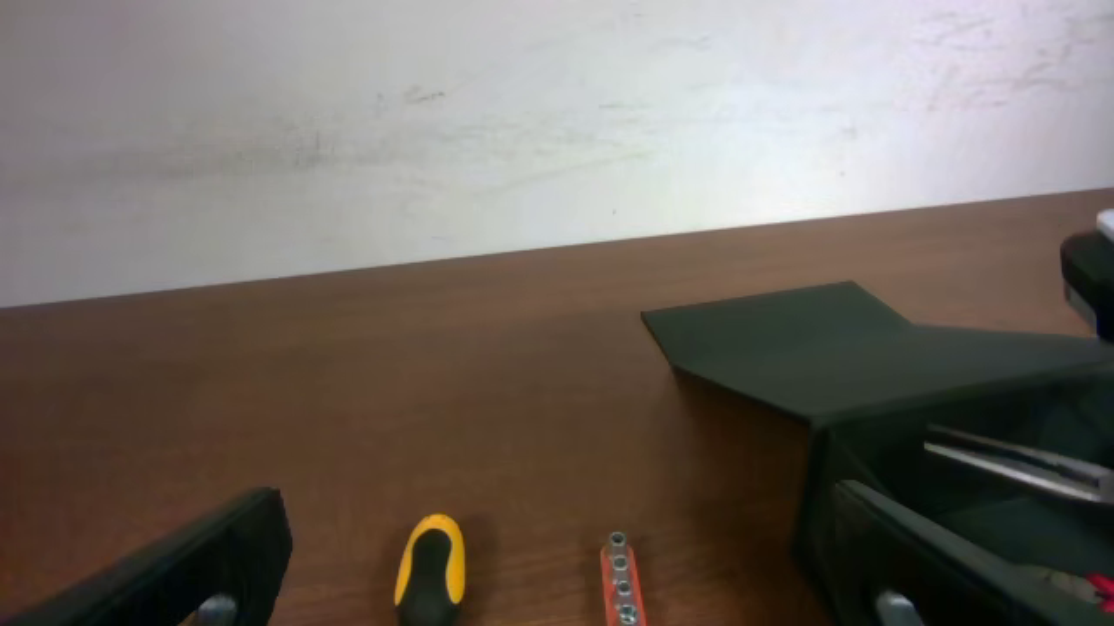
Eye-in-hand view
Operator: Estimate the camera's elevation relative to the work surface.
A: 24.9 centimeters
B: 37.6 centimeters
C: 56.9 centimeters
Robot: A
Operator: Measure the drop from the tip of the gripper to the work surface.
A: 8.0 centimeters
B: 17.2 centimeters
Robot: B
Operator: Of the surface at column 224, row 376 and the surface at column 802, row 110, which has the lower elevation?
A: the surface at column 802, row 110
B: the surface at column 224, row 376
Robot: B
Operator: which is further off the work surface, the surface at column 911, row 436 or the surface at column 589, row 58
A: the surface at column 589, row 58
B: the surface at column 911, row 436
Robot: A
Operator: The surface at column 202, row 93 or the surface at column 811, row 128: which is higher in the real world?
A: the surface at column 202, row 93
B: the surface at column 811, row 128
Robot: A
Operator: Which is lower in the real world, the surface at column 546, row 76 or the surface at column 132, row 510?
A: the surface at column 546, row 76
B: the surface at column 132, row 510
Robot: B
